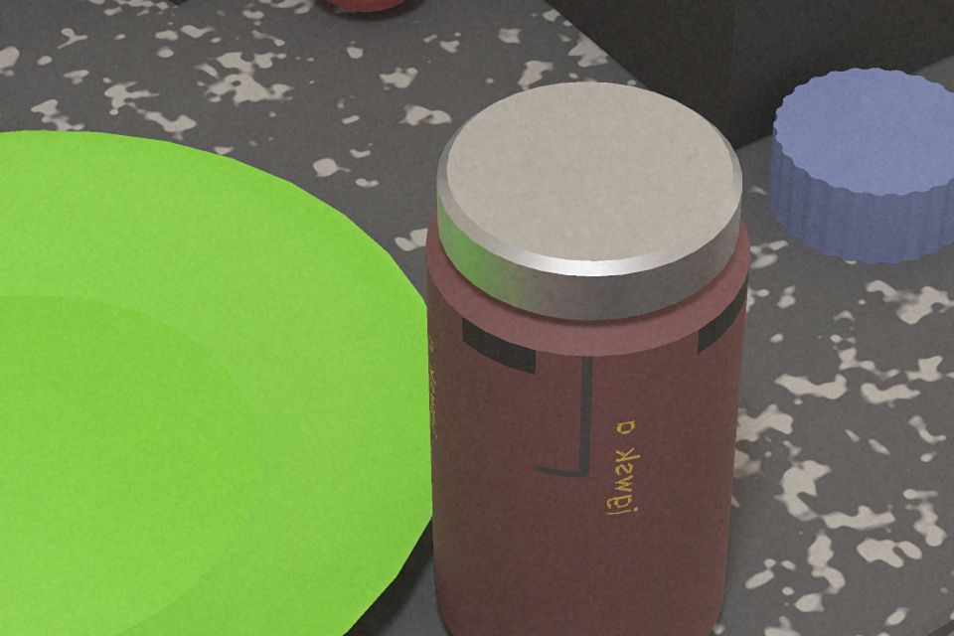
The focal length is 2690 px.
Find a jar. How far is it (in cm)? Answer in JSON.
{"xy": [584, 365], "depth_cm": 51.5}
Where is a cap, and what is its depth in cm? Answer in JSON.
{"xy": [866, 165], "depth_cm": 68.6}
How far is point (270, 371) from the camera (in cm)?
65.4
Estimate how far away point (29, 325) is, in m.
0.672
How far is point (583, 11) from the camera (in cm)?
76.2
